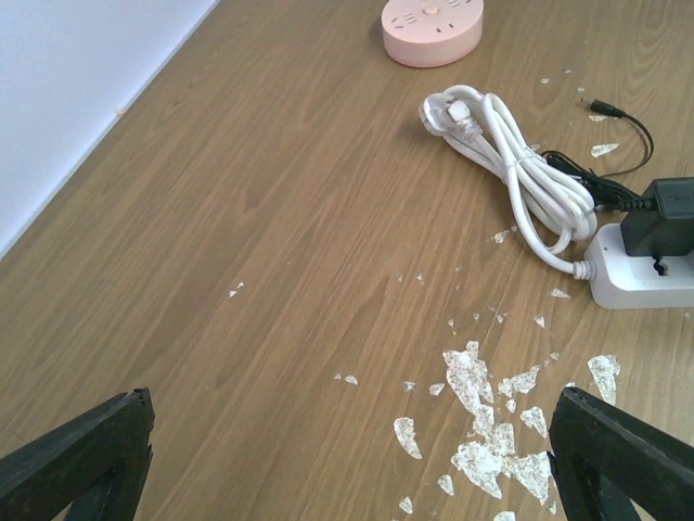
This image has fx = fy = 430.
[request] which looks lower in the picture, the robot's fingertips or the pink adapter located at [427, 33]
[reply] the robot's fingertips
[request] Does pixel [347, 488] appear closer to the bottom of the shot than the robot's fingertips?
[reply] yes
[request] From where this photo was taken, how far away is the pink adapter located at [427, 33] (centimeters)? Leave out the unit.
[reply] 41.7
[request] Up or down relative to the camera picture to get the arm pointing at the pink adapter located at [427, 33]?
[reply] up
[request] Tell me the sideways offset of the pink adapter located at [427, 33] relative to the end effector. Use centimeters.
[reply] right: 8.0
